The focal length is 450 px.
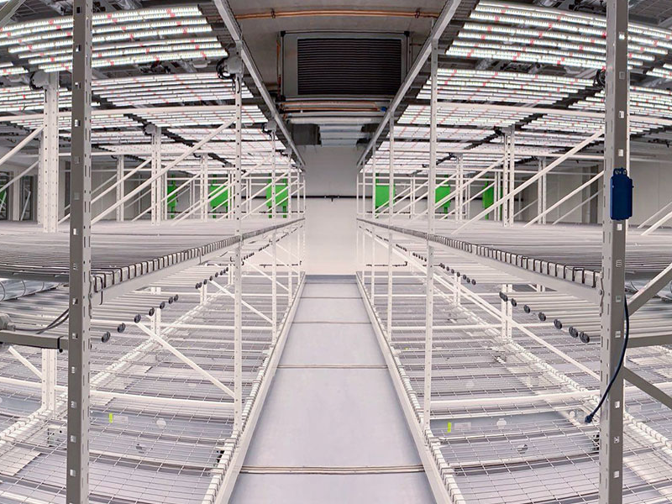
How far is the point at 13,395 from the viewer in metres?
3.62

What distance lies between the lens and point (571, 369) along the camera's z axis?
4467 millimetres

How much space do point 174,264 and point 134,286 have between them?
1.24 ft

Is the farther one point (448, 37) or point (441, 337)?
point (441, 337)

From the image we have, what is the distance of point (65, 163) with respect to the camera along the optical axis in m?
8.26

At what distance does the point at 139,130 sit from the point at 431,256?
3.40 metres

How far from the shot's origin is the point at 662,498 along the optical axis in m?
2.26

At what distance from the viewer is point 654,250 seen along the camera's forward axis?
2011 mm

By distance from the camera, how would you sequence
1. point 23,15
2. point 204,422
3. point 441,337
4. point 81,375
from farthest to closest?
point 441,337
point 23,15
point 204,422
point 81,375

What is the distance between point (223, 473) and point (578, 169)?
30.4ft

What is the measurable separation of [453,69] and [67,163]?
8.07 metres

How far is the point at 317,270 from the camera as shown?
34.0ft

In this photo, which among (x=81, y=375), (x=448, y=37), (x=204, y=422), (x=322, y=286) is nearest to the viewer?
(x=81, y=375)

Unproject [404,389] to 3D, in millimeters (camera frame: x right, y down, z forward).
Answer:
(562, 1126, 3671)

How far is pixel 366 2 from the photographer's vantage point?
5.32 metres

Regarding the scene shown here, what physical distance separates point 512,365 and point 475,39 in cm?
320

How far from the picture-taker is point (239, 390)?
2.83 metres

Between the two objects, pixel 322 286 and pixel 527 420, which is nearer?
pixel 527 420

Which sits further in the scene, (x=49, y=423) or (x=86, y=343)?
(x=49, y=423)

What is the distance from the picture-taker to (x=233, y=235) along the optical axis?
118 inches

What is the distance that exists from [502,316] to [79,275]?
125 inches

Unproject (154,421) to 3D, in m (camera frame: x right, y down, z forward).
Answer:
(-1.33, 1.24, 3.28)

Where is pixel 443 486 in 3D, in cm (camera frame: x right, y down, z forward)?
(55, 121, 230)
